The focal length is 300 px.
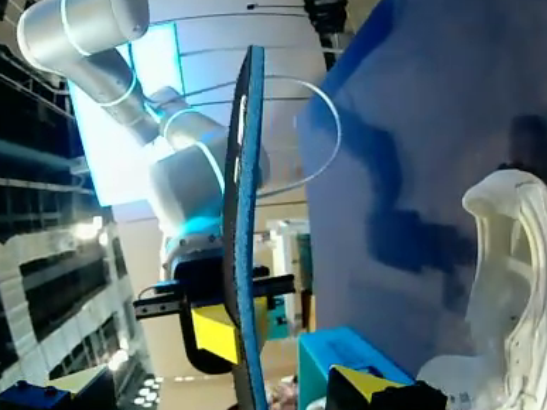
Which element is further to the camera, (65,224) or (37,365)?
(65,224)

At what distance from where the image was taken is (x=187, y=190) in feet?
1.296

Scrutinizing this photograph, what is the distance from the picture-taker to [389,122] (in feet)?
1.595

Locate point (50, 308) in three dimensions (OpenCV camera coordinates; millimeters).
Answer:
(-4323, 1897, 4375)

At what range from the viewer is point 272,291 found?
0.779ft

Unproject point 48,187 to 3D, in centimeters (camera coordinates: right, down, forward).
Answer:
(-461.0, -57.6, 498.1)

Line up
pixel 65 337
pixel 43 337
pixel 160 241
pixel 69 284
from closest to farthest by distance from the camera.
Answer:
1. pixel 160 241
2. pixel 43 337
3. pixel 65 337
4. pixel 69 284

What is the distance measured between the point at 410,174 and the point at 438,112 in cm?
12.1

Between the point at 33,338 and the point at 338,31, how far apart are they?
6.260 metres

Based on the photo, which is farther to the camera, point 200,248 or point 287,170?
point 287,170

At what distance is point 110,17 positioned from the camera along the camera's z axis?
28.7cm

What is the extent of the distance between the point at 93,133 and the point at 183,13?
132.3 cm

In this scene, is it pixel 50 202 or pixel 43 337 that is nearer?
pixel 43 337

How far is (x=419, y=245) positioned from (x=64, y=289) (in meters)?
6.648

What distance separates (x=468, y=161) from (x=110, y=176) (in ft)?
5.767

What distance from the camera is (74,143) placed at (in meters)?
6.042

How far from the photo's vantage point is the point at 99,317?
5.992 m

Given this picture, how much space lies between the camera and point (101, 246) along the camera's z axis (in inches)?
261.13

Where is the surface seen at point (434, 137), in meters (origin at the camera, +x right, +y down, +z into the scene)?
(0.231, -0.103, 0.376)

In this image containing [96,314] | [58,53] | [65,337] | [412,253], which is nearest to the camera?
[58,53]

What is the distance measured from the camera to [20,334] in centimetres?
337.8

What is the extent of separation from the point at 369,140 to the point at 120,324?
8061 millimetres

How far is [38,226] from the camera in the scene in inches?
178.01
